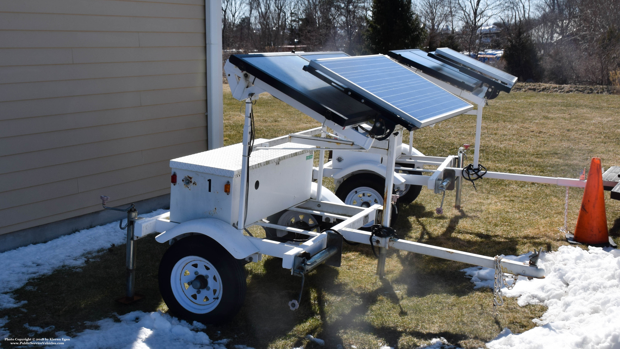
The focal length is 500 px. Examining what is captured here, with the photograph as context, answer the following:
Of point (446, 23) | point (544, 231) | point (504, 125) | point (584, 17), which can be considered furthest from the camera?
point (446, 23)

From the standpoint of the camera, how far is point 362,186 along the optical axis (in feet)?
21.8

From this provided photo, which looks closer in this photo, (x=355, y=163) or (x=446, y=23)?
(x=355, y=163)

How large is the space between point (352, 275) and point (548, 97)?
17520 mm

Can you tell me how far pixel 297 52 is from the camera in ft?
16.5

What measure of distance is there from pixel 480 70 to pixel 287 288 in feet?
13.5

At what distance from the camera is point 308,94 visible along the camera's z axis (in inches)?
145

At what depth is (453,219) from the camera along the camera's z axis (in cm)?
711

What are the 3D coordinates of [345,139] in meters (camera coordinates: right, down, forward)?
(0.41, -0.41, 5.74)

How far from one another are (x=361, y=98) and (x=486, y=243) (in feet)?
11.1

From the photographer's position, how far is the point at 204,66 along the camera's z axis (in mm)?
7383

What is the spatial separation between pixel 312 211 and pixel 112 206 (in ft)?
9.51

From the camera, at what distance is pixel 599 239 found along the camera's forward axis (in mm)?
5930

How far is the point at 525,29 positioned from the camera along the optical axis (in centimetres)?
3419

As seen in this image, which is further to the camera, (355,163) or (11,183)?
(355,163)

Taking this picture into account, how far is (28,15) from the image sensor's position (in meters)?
5.41

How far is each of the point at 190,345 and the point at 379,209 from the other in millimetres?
2252

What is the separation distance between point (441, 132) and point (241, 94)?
1063 cm

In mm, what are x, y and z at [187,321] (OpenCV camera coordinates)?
(-1023, 1227, 4184)

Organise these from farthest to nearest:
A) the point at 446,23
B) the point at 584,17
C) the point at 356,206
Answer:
the point at 446,23, the point at 584,17, the point at 356,206

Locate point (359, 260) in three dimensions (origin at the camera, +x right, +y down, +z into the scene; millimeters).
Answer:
(559, 974, 5629)

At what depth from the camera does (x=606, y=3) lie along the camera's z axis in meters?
29.8
